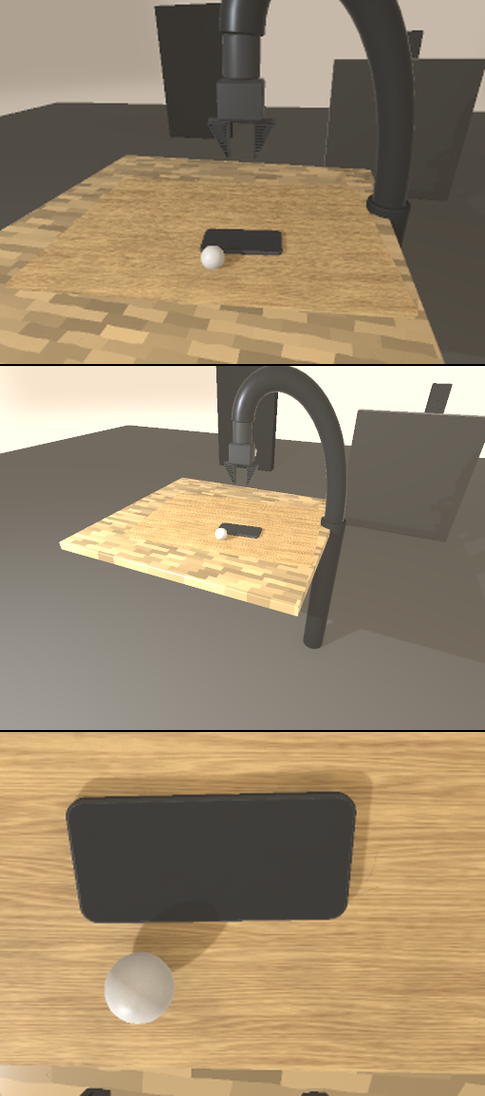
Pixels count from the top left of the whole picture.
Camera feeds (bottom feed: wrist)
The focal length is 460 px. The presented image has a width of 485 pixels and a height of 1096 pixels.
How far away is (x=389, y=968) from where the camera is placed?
0.294m

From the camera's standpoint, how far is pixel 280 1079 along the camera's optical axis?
0.336 meters

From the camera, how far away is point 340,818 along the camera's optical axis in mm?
238

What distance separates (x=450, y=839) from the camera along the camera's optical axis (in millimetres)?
255

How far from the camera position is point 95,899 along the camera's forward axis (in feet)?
0.836

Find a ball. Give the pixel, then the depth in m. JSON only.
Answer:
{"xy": [140, 988], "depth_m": 0.251}

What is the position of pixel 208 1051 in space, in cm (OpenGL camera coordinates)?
(-2.3, -9.0, -32.1)

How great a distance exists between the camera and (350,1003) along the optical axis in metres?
0.306

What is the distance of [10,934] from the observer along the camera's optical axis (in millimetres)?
273

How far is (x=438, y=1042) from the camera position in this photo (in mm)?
324

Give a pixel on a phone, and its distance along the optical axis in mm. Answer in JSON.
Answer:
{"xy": [211, 856], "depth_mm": 245}
